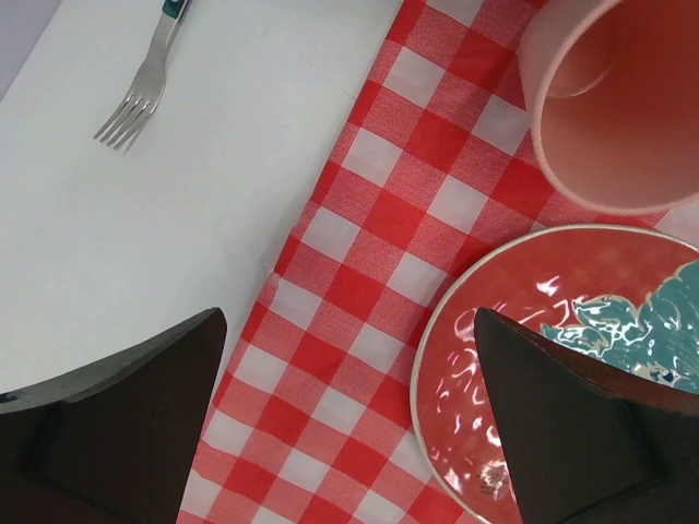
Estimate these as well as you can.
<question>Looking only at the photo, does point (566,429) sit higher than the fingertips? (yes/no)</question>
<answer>No.</answer>
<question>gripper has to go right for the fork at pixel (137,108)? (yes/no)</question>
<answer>No.</answer>
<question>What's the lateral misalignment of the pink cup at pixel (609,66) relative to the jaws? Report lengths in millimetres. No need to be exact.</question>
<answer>right: 161</answer>
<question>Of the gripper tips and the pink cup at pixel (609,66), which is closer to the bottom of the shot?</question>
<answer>The gripper tips.</answer>
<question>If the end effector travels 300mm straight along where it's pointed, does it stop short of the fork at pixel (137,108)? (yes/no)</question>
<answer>No.</answer>
